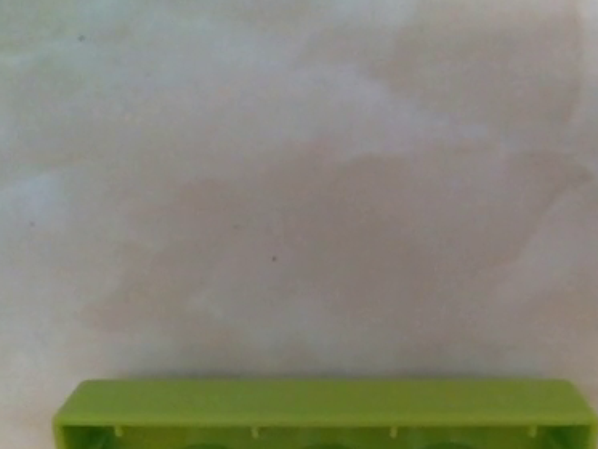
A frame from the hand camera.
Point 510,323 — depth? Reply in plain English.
It's roughly 82 mm from the lens.
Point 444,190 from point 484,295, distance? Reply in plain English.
Just about 15 mm.
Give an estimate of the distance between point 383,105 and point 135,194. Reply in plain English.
Approximately 33 mm.
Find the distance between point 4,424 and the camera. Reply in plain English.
It's roughly 90 mm from the lens.
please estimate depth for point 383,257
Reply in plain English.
It's roughly 81 mm from the lens.
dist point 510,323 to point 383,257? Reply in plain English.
About 19 mm, straight-line.
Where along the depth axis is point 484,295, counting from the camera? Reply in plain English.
The camera is 81 mm from point 484,295.
